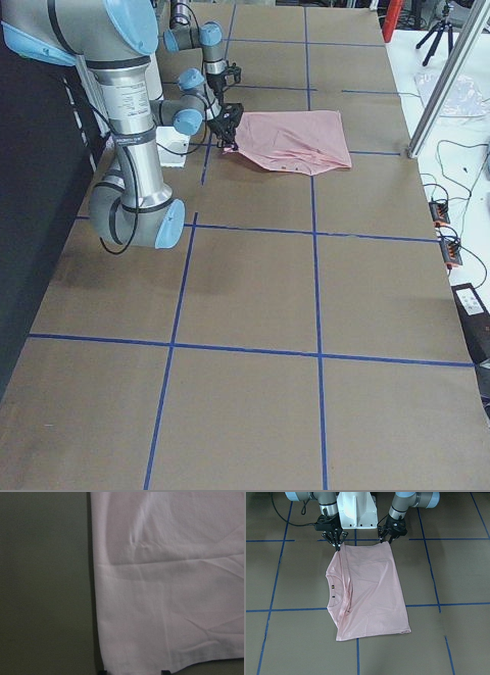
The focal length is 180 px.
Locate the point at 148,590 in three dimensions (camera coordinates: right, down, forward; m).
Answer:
(0.026, 0.006, 0.179)

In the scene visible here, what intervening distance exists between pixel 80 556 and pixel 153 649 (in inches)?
4.53

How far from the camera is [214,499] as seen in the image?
0.200m

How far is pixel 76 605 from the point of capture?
165 mm

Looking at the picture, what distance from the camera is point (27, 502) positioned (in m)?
0.165

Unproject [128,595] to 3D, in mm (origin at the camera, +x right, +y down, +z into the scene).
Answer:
(6, 11, 174)

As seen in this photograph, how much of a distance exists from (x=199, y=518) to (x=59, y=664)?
20.5 centimetres

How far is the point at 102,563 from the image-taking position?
0.172 metres

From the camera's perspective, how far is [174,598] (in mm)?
182

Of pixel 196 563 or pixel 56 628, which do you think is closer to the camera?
pixel 56 628

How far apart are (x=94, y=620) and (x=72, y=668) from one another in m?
0.047

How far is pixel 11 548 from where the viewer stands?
0.523ft

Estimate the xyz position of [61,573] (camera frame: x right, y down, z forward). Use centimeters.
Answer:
(-5.7, -1.0, 16.5)

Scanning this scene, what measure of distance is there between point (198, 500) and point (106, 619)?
16.4 cm

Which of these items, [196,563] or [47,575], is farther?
[196,563]

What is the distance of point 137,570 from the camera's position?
0.585 ft

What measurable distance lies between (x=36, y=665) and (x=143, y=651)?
9.8 centimetres

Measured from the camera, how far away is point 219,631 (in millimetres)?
188

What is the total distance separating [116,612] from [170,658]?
71 millimetres

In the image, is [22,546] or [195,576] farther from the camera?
[195,576]

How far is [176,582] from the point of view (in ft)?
0.604
